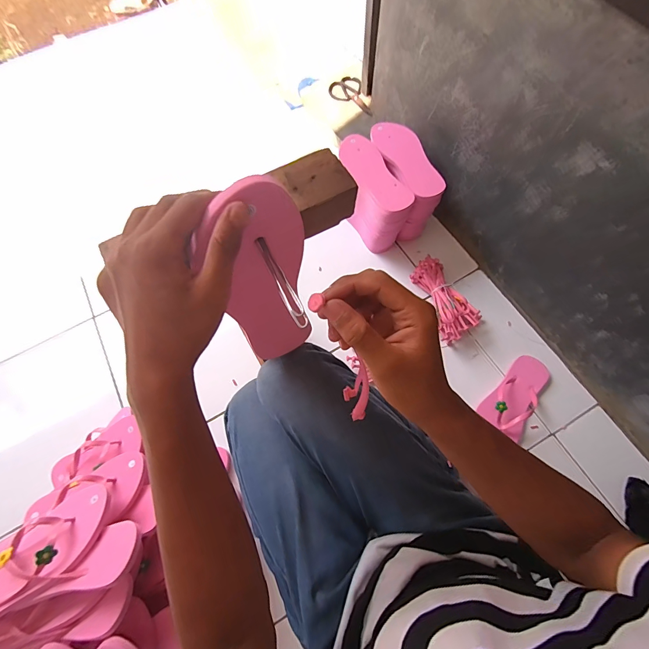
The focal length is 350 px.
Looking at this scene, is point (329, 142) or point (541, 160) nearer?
point (541, 160)

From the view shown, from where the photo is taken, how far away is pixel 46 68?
181.7 centimetres

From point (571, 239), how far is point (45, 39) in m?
2.653

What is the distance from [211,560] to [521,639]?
0.226 metres

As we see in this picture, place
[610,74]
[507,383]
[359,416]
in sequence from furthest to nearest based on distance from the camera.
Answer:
[507,383]
[610,74]
[359,416]

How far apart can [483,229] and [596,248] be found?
25.3 cm

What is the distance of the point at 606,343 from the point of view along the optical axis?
0.661 m

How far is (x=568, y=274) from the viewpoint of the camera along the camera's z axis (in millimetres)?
672

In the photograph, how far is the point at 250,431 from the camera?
53.1 cm

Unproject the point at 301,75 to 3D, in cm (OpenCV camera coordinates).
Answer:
(-9.1, -98.5, 138.5)

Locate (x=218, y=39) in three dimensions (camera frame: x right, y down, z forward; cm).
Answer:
(-53.6, -144.0, 176.5)

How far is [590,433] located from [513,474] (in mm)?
557

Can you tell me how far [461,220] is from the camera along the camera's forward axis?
0.864 metres

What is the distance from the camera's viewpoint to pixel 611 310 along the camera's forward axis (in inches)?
24.61

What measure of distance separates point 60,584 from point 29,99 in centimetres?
229.4

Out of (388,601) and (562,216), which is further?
(562,216)

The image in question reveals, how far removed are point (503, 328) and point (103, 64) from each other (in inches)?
92.28

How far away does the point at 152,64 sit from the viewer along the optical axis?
1817 millimetres

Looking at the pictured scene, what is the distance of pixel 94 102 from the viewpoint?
1760mm

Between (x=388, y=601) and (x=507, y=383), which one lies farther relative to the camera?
(x=507, y=383)

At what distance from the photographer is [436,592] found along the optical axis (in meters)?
0.317

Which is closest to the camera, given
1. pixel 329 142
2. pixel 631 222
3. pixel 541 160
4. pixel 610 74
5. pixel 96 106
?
pixel 610 74

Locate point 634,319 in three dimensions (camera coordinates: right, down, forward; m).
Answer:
(0.527, -0.008, 0.595)
